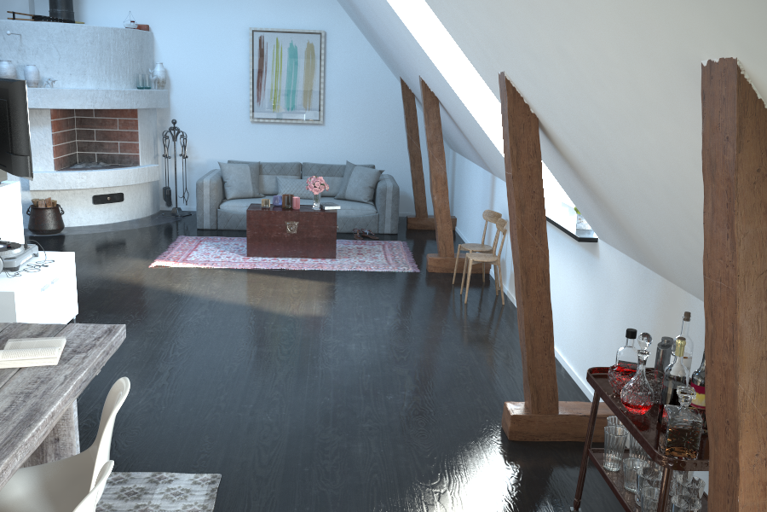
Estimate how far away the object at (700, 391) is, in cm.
247.9
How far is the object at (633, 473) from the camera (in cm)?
273.3
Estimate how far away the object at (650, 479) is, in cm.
262.7
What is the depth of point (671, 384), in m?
2.496
